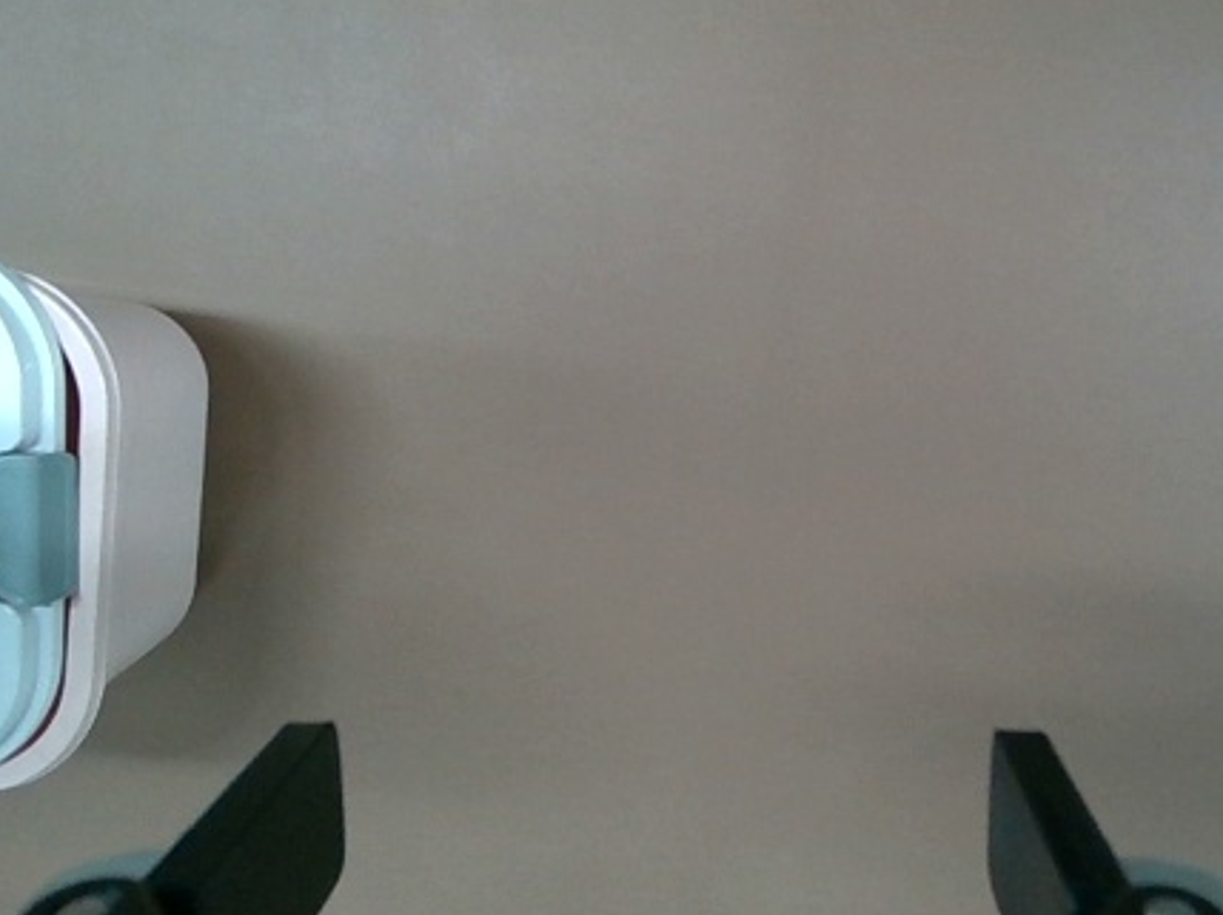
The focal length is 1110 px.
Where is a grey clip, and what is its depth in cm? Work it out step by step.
Pixel: (27, 525)
Endpoints: (27, 451), (27, 608)
Size in pixels = 608 - 451 = 157 px
Physical size ≈ 6.7 cm
Depth = focal length · physical size / size in pixels = 1110 · 6.7 / 157 = 47.4 cm
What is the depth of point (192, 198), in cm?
60.6
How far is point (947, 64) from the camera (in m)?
0.589
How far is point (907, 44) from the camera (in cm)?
58.9
